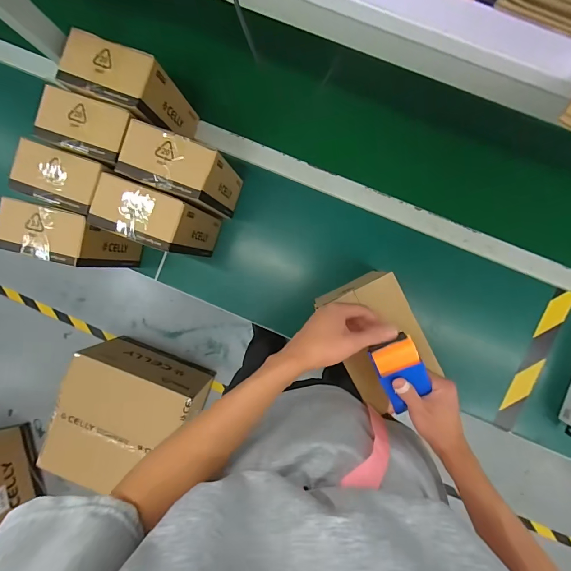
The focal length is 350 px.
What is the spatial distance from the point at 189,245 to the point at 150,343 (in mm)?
1152

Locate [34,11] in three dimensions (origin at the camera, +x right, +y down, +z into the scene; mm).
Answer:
(-360, -392, 504)

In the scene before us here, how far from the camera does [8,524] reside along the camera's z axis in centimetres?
29.5

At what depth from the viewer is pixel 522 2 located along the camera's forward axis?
240 millimetres

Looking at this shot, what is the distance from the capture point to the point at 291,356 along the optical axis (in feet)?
1.40

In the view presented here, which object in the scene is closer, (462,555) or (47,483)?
(462,555)

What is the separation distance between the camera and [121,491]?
34.1 centimetres

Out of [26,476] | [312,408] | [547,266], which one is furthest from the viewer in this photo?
[26,476]

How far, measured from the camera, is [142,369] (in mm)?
1314

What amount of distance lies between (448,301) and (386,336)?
1.819ft

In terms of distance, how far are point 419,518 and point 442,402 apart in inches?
8.33

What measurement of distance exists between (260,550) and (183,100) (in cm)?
68.4

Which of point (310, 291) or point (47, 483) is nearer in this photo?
point (310, 291)

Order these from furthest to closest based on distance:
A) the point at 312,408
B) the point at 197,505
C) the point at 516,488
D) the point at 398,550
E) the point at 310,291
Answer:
1. the point at 516,488
2. the point at 310,291
3. the point at 312,408
4. the point at 197,505
5. the point at 398,550

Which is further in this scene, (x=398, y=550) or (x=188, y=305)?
(x=188, y=305)

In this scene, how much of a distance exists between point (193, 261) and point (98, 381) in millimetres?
782

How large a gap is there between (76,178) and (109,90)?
0.463 feet

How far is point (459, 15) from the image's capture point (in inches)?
10.46

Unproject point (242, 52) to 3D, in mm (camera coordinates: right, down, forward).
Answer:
(-97, -523, 791)

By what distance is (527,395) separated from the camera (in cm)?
71.0

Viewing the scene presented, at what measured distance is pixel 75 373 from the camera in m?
1.27

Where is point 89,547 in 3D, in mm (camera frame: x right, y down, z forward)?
(-149, 199, 267)

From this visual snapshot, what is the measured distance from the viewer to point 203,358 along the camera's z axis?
5.045 ft
